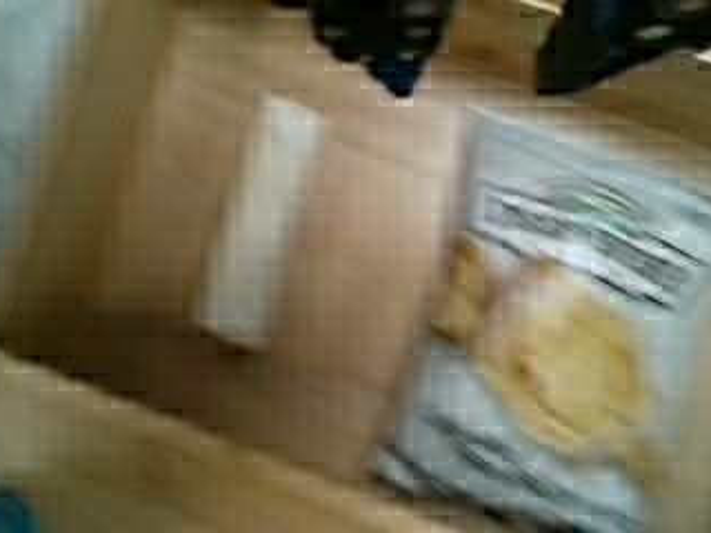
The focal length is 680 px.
the point at column 232, row 458 camera depth (meters) = 0.252
the point at column 203, row 34–the point at column 132, row 72 distance (meters) = 0.056
extra camera distance the point at column 132, row 72 compared to the point at column 116, row 503 (meters) = 0.081
